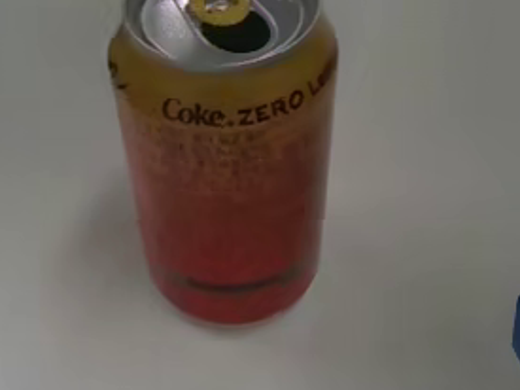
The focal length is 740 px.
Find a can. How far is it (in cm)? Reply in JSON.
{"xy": [224, 91], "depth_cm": 19.2}
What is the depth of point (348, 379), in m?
0.26
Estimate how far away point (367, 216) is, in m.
0.31
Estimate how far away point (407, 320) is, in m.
0.27
